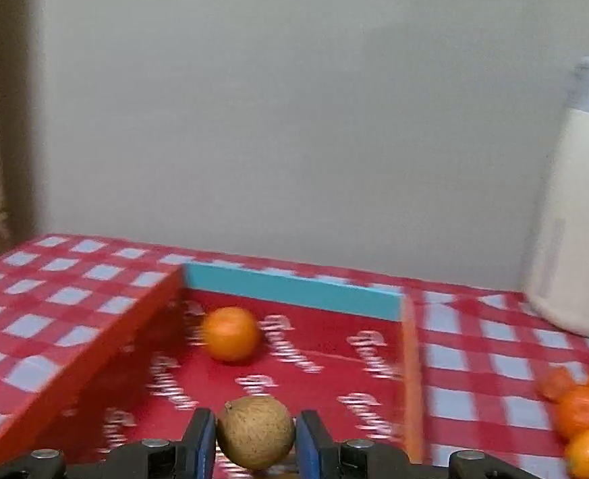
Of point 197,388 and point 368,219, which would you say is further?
point 368,219

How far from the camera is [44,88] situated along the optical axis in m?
0.59

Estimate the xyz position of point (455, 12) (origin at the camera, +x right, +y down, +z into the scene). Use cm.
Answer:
(17.6, -24.8, 49.0)

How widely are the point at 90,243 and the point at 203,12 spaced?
0.987 feet

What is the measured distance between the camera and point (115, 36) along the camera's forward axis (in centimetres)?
56.1

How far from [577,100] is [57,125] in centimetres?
60.8

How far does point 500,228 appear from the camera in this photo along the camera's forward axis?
1.786ft

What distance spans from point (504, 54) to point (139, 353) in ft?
1.53

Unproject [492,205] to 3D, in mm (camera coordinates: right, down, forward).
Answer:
(222, -42, 539)

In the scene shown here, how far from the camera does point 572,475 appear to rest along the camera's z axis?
0.24 meters

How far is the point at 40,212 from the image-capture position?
25.39 inches

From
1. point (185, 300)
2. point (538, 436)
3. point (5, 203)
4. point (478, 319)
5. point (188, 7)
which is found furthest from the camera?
point (5, 203)

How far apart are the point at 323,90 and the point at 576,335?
1.192 feet

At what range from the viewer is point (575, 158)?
1.344 feet

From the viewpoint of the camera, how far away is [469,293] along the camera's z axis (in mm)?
496

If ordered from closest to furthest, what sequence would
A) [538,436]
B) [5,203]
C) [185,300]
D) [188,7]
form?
[538,436] → [185,300] → [188,7] → [5,203]

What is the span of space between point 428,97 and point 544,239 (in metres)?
0.19

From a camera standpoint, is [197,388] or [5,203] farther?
[5,203]

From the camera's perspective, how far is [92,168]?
614 mm

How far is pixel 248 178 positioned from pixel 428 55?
247mm

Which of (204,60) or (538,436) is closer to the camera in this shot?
(538,436)

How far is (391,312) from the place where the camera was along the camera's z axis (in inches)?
13.56

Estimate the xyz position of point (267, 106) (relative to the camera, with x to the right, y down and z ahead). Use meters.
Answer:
(-0.029, -0.149, 0.556)
